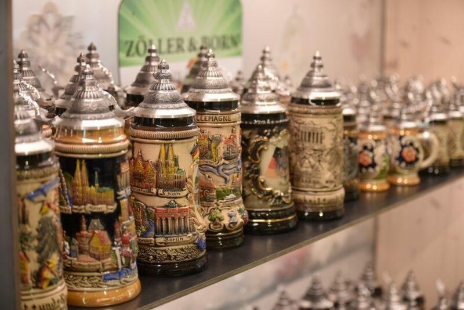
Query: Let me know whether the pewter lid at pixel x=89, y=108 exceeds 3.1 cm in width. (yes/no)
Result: Yes.
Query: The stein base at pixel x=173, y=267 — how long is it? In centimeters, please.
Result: 8 cm.
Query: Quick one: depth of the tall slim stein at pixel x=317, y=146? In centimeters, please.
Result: 157 cm.
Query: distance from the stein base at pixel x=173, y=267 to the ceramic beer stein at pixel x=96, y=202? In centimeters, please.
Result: 16 cm.
